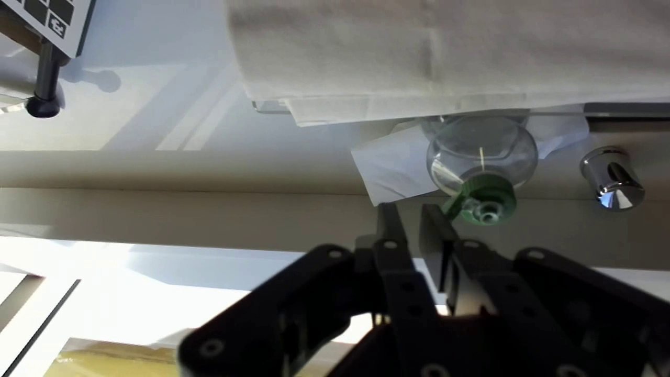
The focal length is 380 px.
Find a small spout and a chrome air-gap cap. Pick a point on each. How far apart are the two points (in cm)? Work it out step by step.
Small spout: at (489, 214), depth ~ 20.6 cm
Chrome air-gap cap: at (613, 178), depth ~ 39.2 cm
Gap in the image plane ~ 20.1 cm
Depth gap = 39.2 - 20.6 = 18.6 cm
Straight-line distance = sqrt(gap in the image plane**2 + depth gap**2) = sqrt(20.1**2 + 18.6**2) = 27.4 cm
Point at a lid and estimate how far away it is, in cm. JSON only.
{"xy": [454, 206], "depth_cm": 21.8}
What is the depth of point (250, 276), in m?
0.535
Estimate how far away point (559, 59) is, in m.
0.180
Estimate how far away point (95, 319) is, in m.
0.738
